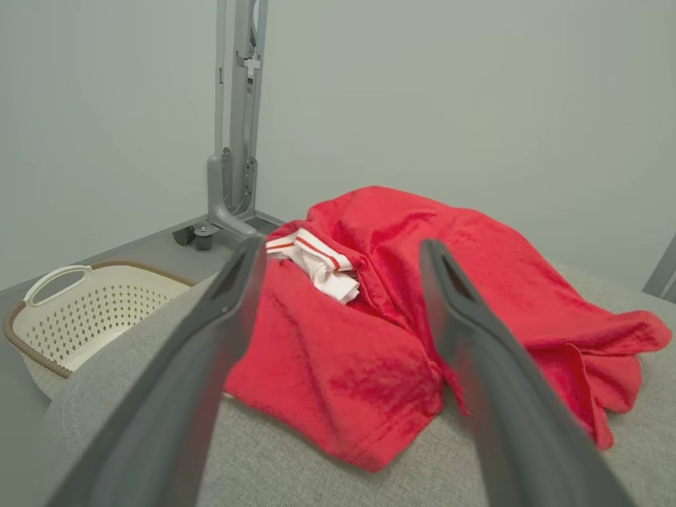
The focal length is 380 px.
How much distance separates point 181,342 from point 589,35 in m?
0.826

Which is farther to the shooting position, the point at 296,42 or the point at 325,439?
the point at 296,42

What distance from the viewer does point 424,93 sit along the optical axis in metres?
0.798

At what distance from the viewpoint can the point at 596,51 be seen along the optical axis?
63.8 centimetres

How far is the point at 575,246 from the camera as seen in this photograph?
2.542 ft

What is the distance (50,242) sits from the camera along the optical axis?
2.316ft

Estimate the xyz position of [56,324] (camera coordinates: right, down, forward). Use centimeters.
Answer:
(-46.8, 11.9, 62.5)

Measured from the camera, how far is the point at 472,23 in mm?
708

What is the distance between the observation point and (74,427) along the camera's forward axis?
25.4 cm

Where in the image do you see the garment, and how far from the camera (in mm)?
[376, 335], 265 mm

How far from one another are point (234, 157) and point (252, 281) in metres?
1.048

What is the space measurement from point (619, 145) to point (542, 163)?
0.127 meters

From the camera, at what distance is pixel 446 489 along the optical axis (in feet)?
0.768

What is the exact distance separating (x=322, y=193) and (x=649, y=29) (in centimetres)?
72.4

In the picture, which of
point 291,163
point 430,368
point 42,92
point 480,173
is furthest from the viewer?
point 291,163

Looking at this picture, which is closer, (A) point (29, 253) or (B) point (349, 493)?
(B) point (349, 493)

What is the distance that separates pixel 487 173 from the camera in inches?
31.57

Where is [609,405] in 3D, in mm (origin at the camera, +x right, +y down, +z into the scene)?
(187, 105, 269)
